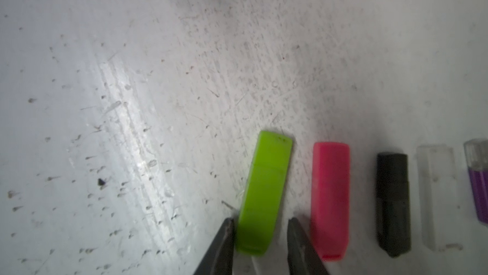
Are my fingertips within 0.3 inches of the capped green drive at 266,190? no
